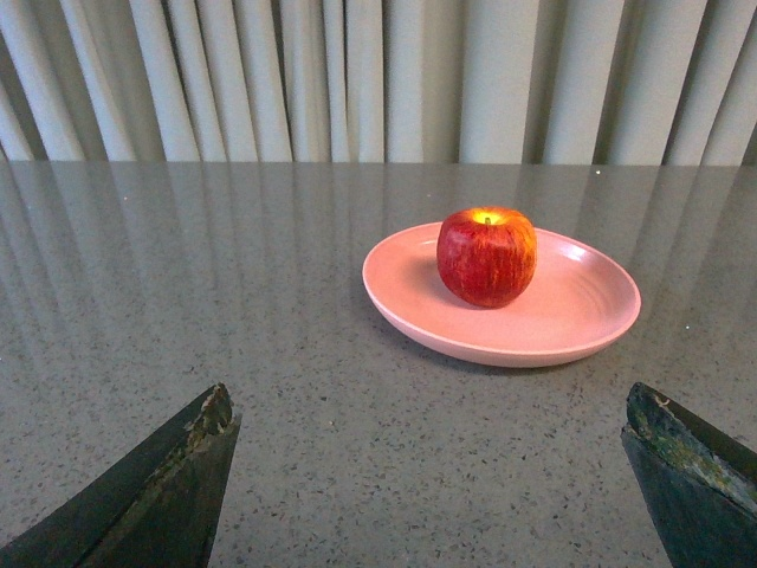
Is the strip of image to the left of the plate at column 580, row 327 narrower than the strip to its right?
No
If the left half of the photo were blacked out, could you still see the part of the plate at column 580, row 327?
Yes
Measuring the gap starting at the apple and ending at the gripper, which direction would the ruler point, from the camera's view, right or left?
Left
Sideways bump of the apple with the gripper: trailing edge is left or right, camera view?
Left
